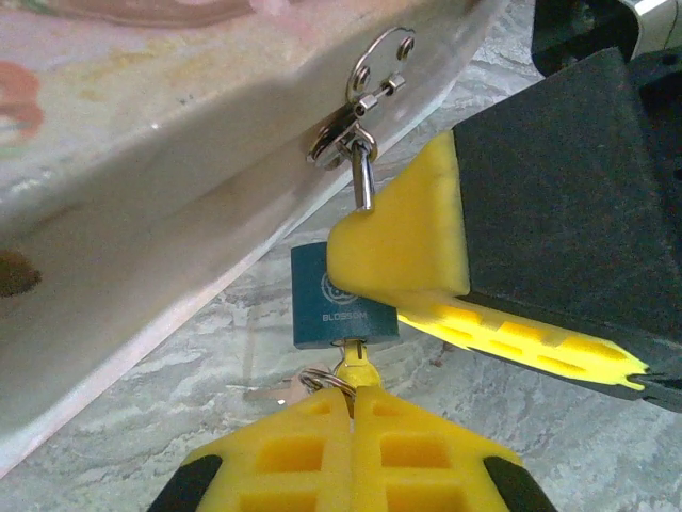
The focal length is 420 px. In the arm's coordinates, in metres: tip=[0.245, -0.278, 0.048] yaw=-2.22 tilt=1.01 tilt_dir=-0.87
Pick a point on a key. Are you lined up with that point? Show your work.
Key: at (359, 368)
Spot straight below the gripper: (315, 432)
Error right in the picture ≈ 0.001 m
Error up in the picture ≈ 0.009 m
Picture right, in the arm's axes = (cos(yaw), sin(yaw)) = (cos(-2.22), sin(-2.22)) = (-0.605, -0.797)
Picture up, in the arm's axes = (-sin(yaw), cos(yaw)) = (0.797, -0.605)
Move = error right × picture right + error up × picture up = 0.001 × (-0.605, -0.797) + 0.009 × (0.797, -0.605) = (0.007, -0.006) m
Target = tip + move = (0.245, -0.278) + (0.007, -0.006) = (0.252, -0.284) m
Distance to move = √(0.007² + (-0.006)²) = 0.009 m
Lined up (within 0.02 m)? 0.009 < 0.02, so yes
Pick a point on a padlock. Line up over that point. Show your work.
Padlock: at (325, 309)
Spot straight below the gripper: (315, 432)
Error right in the picture ≈ -0.009 m, after correcting for the viewing angle (in raw pixels, the point is right of the landing spot)
Error up in the picture ≈ 0.021 m
Picture right, in the arm's axes = (cos(yaw), sin(yaw)) = (cos(-2.22), sin(-2.22)) = (-0.605, -0.797)
Picture up, in the arm's axes = (-sin(yaw), cos(yaw)) = (0.797, -0.605)
Move = error right × picture right + error up × picture up = -0.009 × (-0.605, -0.797) + 0.021 × (0.797, -0.605) = (0.022, -0.006) m
Target = tip + move = (0.245, -0.278) + (0.022, -0.006) = (0.267, -0.284) m
Distance to move = √(0.022² + (-0.006)²) = 0.023 m
Lined up before the move (within 0.02 m)? 0.023 ≥ 0.02, so no
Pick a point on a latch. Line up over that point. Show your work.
Latch: at (346, 132)
Spot straight below the gripper: (315, 432)
Error right in the picture ≈ -0.010 m, after correcting for the viewing angle (in raw pixels, the point is right of the landing spot)
Error up in the picture ≈ 0.058 m
Picture right, in the arm's axes = (cos(yaw), sin(yaw)) = (cos(-2.22), sin(-2.22)) = (-0.605, -0.797)
Picture up, in the arm's axes = (-sin(yaw), cos(yaw)) = (0.797, -0.605)
Move = error right × picture right + error up × picture up = -0.010 × (-0.605, -0.797) + 0.058 × (0.797, -0.605) = (0.052, -0.027) m
Target = tip + move = (0.245, -0.278) + (0.052, -0.027) = (0.297, -0.305) m
Distance to move = √(0.052² + (-0.027)²) = 0.059 m
Lined up before the move (within 0.02 m)? 0.059 ≥ 0.02, so no
